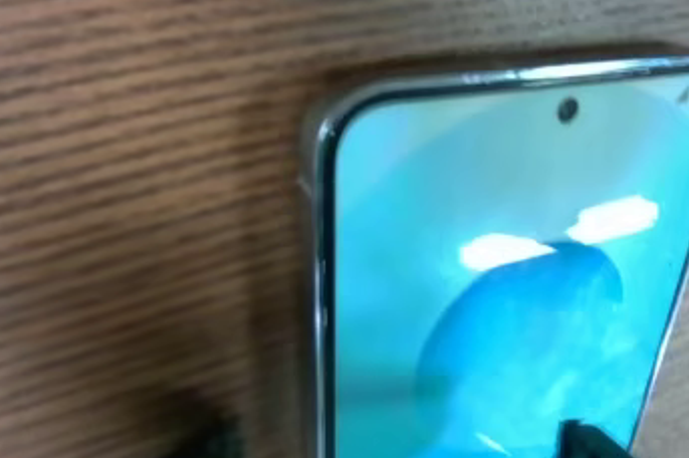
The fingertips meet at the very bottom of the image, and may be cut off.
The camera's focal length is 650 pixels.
### Does the end effector need a leftward or rightward shift to align with the phone seen at (509, 183)?
Right

### How far in front of the end effector tip, along its axis, is the phone seen at (509, 183)? Round it.
1 cm

### What's the image-vertical offset of the phone seen at (509, 183) from the gripper's line in the wrist camera? Round it.
4 cm up

